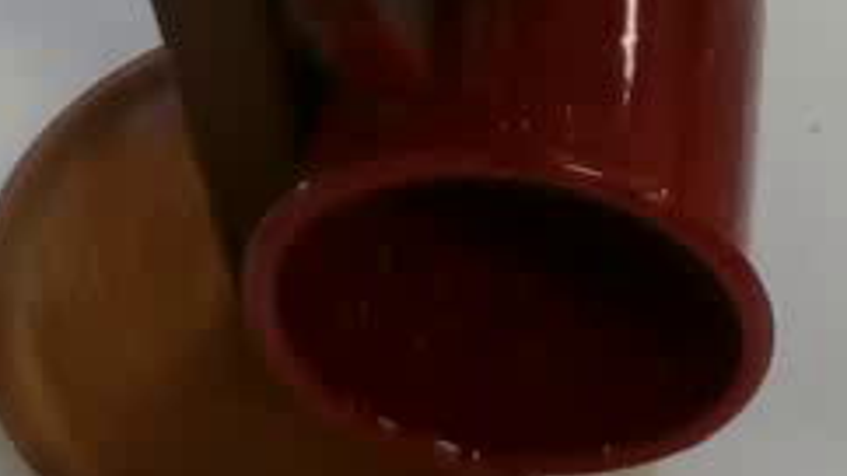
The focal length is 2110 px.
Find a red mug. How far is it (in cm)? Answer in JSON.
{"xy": [502, 278], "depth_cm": 44.3}
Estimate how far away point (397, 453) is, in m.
0.461
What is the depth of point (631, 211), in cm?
36.1
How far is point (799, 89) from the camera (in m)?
0.522
